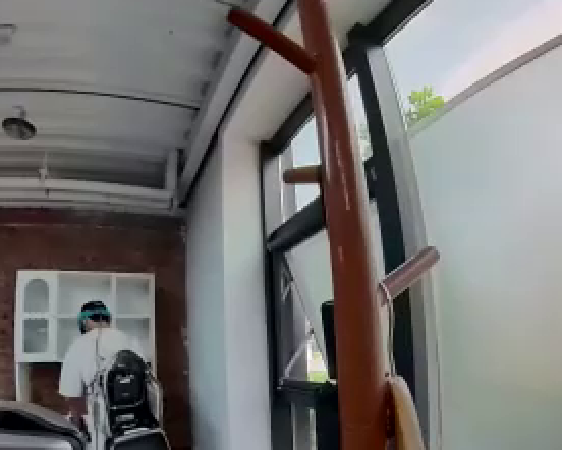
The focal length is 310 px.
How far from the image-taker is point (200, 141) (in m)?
2.10

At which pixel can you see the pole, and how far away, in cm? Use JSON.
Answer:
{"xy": [345, 308], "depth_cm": 20.0}

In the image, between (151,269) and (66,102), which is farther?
(151,269)

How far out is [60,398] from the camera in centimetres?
165.1

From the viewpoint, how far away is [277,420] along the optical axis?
55.81 inches

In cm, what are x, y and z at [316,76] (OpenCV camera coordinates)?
(3.1, -13.4, 28.2)

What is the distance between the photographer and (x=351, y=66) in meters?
1.38

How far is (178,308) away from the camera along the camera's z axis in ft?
7.88

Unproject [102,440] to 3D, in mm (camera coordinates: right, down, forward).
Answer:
(-877, 973, 1096)

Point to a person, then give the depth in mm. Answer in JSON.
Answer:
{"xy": [96, 353], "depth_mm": 1338}

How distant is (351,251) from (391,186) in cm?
85.3

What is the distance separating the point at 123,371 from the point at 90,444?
46.8cm

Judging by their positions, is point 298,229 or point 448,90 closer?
point 448,90

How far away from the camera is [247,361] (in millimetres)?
1486

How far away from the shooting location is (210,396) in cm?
161.6

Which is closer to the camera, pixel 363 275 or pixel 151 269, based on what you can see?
pixel 363 275

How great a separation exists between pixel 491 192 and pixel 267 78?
1.15m

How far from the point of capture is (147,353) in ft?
6.46

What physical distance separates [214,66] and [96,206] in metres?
1.43
